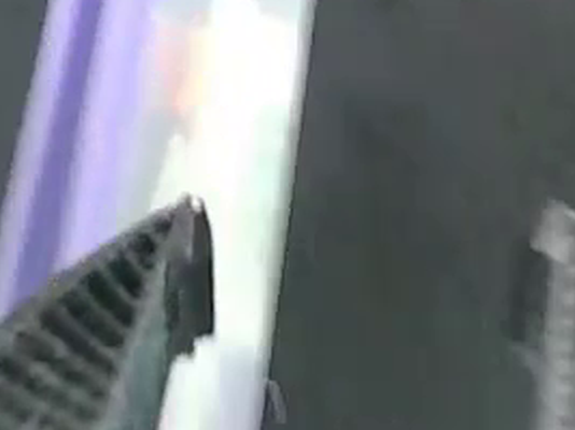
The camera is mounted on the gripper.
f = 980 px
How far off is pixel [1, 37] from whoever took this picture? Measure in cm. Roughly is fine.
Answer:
36 centimeters.
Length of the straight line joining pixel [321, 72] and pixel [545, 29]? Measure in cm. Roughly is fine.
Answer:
11 centimeters.
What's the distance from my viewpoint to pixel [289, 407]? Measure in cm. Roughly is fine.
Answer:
32 centimeters.
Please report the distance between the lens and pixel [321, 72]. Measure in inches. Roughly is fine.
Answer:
15 inches.
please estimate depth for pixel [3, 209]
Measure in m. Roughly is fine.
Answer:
0.33 meters.
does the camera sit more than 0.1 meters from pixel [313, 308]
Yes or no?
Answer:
Yes.
